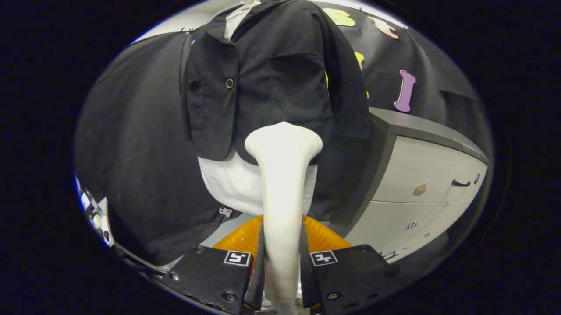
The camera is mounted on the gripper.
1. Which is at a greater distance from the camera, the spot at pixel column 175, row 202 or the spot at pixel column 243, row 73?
The spot at pixel column 175, row 202
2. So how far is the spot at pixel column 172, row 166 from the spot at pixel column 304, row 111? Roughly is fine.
About 910 mm
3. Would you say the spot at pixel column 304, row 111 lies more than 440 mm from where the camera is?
No
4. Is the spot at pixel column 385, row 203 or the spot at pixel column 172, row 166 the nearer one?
The spot at pixel column 385, row 203
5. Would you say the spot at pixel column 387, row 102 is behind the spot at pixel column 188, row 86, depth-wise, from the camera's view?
Yes
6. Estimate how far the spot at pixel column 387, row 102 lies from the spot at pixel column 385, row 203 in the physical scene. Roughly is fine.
About 642 mm
